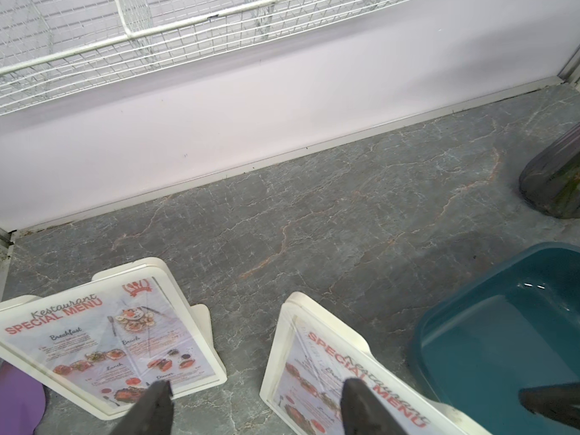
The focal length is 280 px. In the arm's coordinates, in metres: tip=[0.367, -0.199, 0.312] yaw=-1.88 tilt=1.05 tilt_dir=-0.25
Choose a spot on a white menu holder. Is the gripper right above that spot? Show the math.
White menu holder: at (113, 335)
Going straight down, the gripper lands at: (277, 423)
Offset right in the picture ≈ -0.145 m
Offset up in the picture ≈ 0.063 m
Picture right, in the arm's axes = (cos(yaw), sin(yaw)) = (cos(-1.88), sin(-1.88)) = (-0.304, -0.953)
Picture up, in the arm's axes = (-sin(yaw), cos(yaw)) = (0.953, -0.304)
Move = offset right × picture right + offset up × picture up = -0.145 × (-0.304, -0.953) + 0.063 × (0.953, -0.304) = (0.104, 0.119) m
Target = tip + move = (0.367, -0.199) + (0.104, 0.119) = (0.471, -0.080) m
Length of the move = √(0.104² + 0.119²) = 0.158 m
Lined up (within 0.02 m)? 0.158 ≥ 0.02, so no
